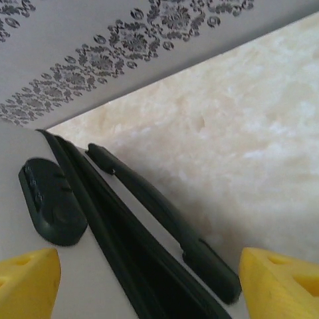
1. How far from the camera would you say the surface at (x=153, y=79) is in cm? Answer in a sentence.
The depth of the surface at (x=153, y=79) is 37.3 centimetres.
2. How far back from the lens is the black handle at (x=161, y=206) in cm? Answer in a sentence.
The z-distance from the camera to the black handle at (x=161, y=206) is 22.7 centimetres.
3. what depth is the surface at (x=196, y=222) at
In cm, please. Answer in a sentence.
The surface at (x=196, y=222) is at a depth of 28.0 centimetres.
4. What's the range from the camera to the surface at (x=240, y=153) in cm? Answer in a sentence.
The camera is separated from the surface at (x=240, y=153) by 26.9 centimetres.
